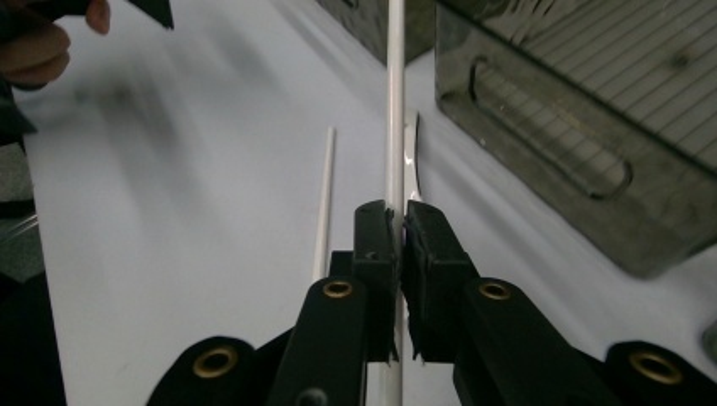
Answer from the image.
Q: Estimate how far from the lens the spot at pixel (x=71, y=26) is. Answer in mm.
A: 362
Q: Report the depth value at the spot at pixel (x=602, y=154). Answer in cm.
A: 19.8
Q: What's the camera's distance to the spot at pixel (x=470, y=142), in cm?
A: 21.8
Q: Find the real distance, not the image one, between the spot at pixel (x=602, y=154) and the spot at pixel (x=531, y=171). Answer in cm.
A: 4.8
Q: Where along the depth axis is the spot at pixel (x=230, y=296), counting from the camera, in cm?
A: 20.1
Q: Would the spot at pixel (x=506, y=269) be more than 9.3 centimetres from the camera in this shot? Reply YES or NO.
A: YES
